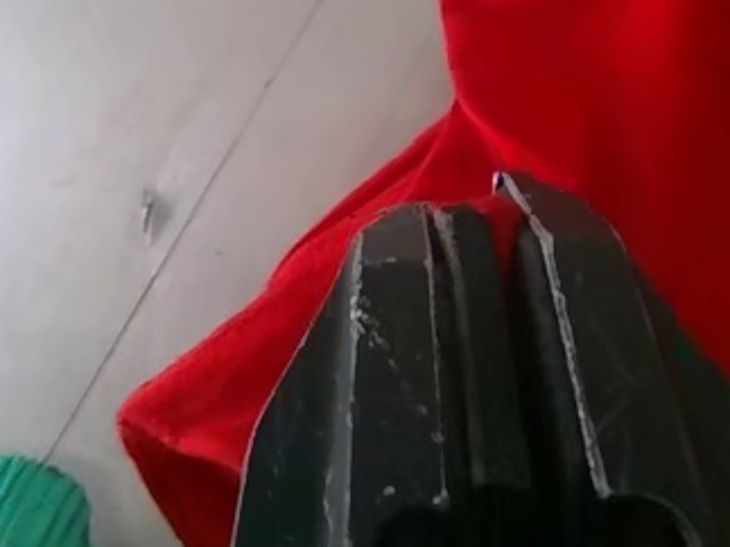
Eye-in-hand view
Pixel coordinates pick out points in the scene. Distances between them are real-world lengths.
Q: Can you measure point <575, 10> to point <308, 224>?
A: 72 mm.
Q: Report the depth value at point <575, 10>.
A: 151 mm.
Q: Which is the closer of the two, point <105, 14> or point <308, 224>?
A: Point <308, 224>.
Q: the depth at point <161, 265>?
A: 204 mm.
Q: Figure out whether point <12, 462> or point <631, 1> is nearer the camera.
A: Point <631, 1>.
